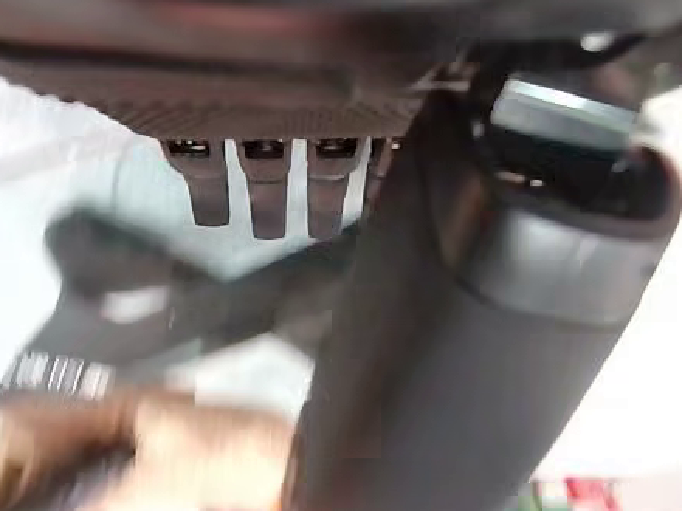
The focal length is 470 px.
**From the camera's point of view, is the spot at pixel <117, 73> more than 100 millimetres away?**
no

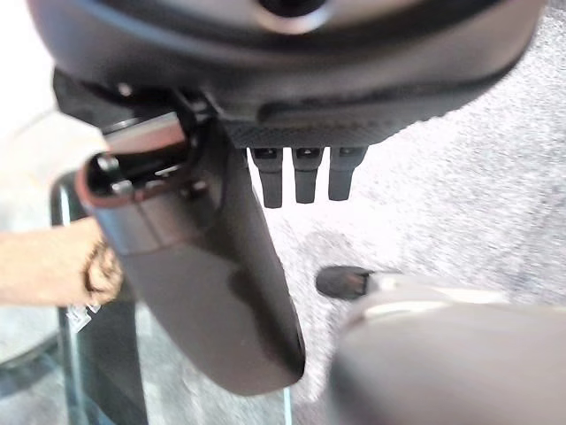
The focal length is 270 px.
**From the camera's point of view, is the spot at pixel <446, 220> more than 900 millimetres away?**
no

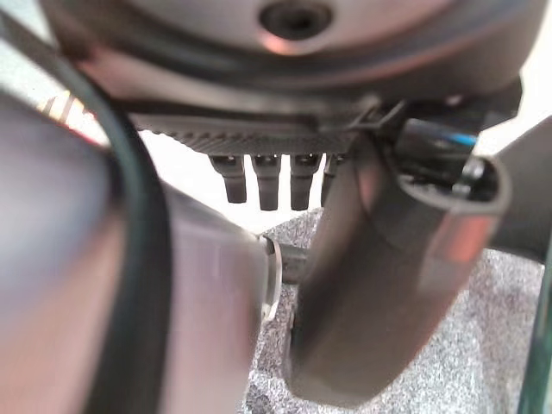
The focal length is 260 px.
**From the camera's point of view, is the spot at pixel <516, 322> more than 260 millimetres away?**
yes

